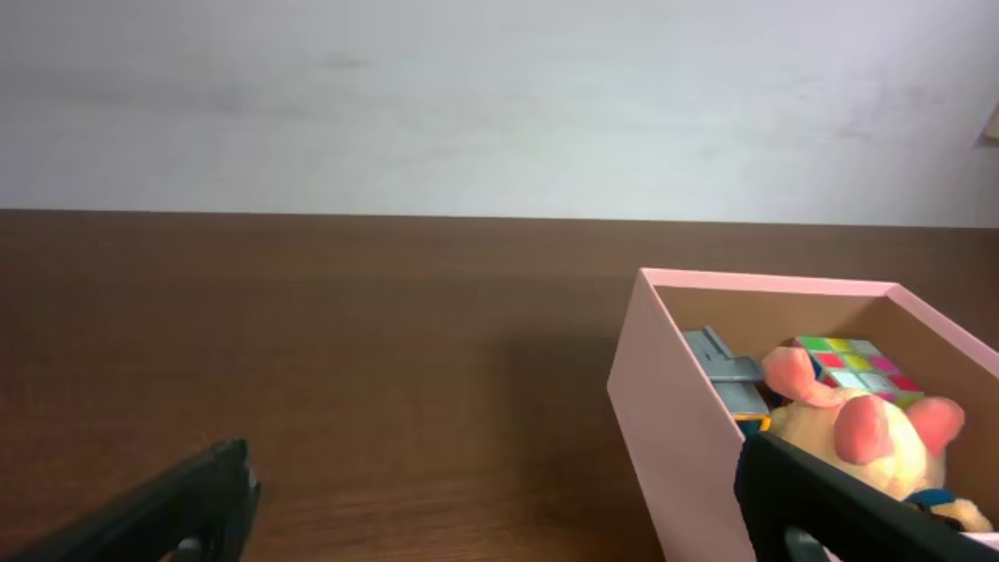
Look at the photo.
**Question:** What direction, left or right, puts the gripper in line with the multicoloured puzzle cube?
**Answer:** Right

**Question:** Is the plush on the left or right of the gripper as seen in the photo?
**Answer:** Right

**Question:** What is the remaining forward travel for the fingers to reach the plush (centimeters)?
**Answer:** 10.0 centimeters

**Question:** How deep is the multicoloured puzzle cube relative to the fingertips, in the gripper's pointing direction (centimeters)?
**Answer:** 20.6 centimeters

